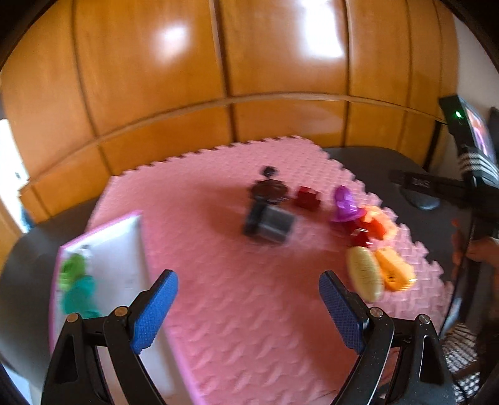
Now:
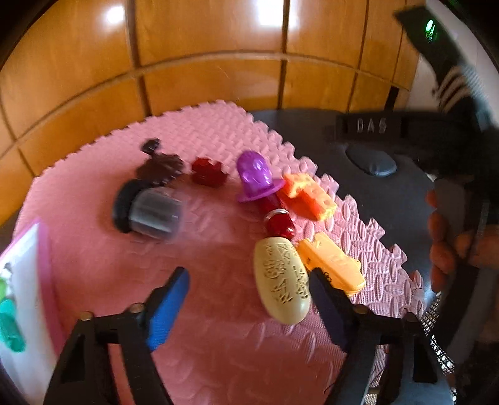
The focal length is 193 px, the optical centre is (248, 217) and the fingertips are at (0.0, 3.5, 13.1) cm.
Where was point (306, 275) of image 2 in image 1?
[380, 271]
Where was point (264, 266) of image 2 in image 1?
[356, 263]
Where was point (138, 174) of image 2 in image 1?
[254, 192]
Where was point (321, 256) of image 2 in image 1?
[389, 260]
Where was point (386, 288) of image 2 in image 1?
[427, 290]
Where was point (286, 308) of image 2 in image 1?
[371, 289]
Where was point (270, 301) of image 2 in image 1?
[361, 285]
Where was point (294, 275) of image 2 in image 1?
[375, 269]
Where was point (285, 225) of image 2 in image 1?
[365, 240]
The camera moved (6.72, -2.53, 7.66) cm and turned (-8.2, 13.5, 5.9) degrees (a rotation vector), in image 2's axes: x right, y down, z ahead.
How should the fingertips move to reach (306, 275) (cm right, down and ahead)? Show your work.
Same point in image 1: (380, 271)
Lens distortion: too large to triangulate
Depth by eye ≈ 14.1 cm
Right of the camera ≈ 4.6 cm
Down from the camera ≈ 4.5 cm
From the fingertips = (right, down, depth) - fingertips = (4.6, 4.5, 14.1) - (0.0, 3.5, 13.1) = (4.6, 1.0, 1.0) cm
Would the fingertips close on that exact spot? maybe
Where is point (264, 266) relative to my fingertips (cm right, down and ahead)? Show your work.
Same point in image 1: (356, 263)
Lens distortion: too large to triangulate
Depth by eye ≈ 14.6 cm
Right of the camera = (x - centre x) · depth / focal length = (264 - 248) · 14.6 / 193 = 1.2 cm
Down from the camera = (y - centre y) · depth / focal length = (266 - 217) · 14.6 / 193 = 3.7 cm
From the fingertips = (right, down, depth) - fingertips = (1.2, 3.7, 14.6) - (0.0, 3.5, 13.1) = (1.2, 0.2, 1.5) cm
Would the fingertips close on that exact spot? maybe
